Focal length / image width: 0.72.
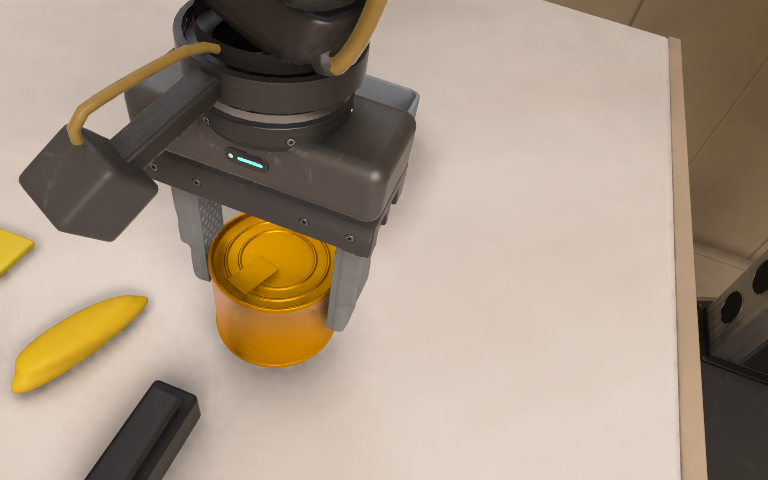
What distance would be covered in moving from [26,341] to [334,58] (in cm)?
28.1

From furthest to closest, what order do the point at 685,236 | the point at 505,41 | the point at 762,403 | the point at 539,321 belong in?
the point at 762,403
the point at 505,41
the point at 685,236
the point at 539,321

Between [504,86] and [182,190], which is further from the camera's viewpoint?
[504,86]

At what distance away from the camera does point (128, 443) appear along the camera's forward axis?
27.4 cm

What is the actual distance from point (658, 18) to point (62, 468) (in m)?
1.384

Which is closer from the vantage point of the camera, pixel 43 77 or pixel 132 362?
pixel 132 362

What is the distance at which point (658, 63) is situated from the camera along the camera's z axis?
0.697 m

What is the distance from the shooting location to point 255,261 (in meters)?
0.299

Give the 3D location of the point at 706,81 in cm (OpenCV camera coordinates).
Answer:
(75.8, -37.3, 130.7)

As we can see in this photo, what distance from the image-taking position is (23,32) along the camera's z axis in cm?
54.1

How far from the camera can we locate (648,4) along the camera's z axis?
4.056 feet

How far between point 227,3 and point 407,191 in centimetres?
29.8

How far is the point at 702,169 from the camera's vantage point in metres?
1.460

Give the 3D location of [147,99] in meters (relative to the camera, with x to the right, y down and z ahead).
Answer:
(-0.091, -0.054, 0.215)

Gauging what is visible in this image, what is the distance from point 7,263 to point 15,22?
32.0 centimetres

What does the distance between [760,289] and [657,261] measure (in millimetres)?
620

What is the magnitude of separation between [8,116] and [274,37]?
15.74 inches

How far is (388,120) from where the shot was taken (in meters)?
0.224

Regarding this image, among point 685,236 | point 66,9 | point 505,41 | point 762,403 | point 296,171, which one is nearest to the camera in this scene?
point 296,171

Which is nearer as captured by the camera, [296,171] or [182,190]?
[296,171]

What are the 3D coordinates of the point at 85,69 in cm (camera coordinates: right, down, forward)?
(-27.8, -15.9, 51.8)

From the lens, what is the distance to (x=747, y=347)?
97.4cm

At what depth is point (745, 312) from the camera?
95.0 centimetres
